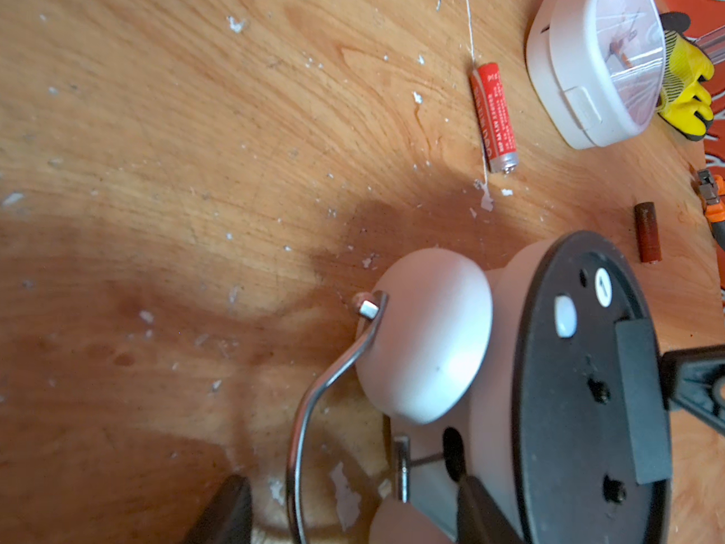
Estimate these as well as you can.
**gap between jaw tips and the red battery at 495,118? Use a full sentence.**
The straight-line distance between the gripper tips and the red battery at 495,118 is 16.5 centimeters.

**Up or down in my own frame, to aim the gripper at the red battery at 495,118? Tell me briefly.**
Move the gripper up.

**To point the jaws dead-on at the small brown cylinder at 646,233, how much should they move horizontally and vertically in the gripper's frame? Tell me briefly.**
It's 23.9 centimeters right and 2.1 centimeters down.

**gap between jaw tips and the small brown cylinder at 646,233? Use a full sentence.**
The straight-line distance between the gripper tips and the small brown cylinder at 646,233 is 33.9 centimeters.

